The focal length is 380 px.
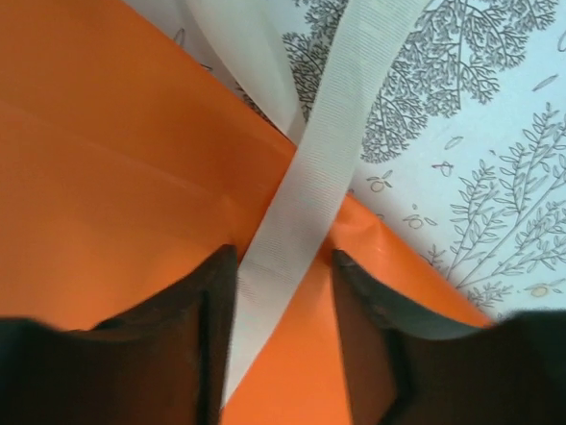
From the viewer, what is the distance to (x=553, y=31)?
0.127m

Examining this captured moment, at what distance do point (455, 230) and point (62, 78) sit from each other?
0.172 meters

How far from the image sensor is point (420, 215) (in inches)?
6.89

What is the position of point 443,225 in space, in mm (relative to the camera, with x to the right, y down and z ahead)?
(76, 6, 177)

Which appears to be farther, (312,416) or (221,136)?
(312,416)

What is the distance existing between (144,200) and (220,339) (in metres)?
0.061

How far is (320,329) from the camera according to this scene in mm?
167

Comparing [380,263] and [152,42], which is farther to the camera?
[380,263]

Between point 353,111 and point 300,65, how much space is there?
0.026 metres

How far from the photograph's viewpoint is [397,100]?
0.145 meters

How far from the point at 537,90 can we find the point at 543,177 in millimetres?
40

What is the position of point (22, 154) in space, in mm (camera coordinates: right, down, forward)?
(-94, -21, 134)

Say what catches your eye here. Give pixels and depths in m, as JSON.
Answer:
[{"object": "orange paper", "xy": [92, 169], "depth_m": 0.137}, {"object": "ribbon", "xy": [312, 178], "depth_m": 0.139}]

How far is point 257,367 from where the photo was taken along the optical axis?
18.4cm

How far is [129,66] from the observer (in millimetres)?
122

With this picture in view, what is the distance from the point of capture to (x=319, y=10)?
0.422 ft

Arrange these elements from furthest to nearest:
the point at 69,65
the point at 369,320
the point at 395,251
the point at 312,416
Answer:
the point at 312,416, the point at 395,251, the point at 69,65, the point at 369,320

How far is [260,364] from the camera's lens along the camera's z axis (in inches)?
7.17
